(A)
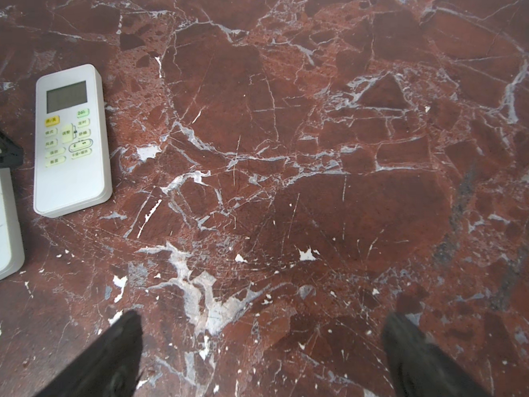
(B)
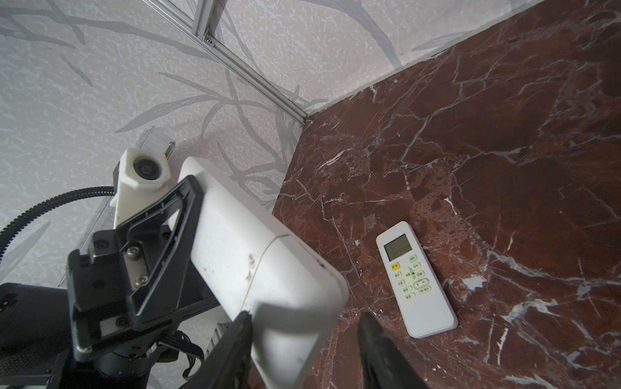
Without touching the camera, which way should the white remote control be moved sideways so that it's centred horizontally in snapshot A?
right

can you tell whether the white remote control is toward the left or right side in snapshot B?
right

